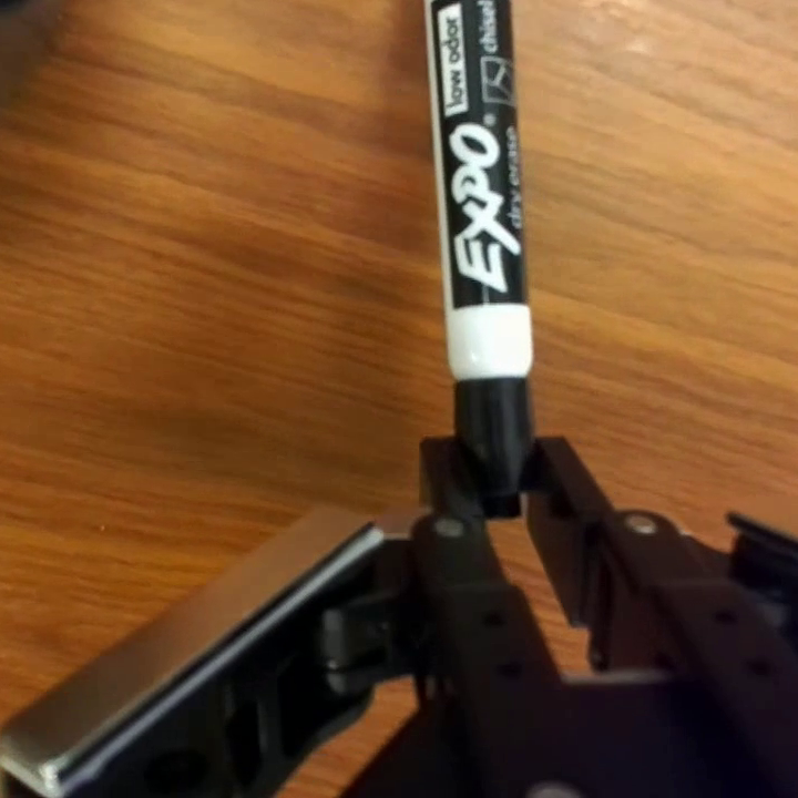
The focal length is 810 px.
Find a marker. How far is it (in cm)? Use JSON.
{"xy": [471, 297], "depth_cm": 15.6}
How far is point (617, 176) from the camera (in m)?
0.198
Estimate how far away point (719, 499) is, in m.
0.228
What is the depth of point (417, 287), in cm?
20.5
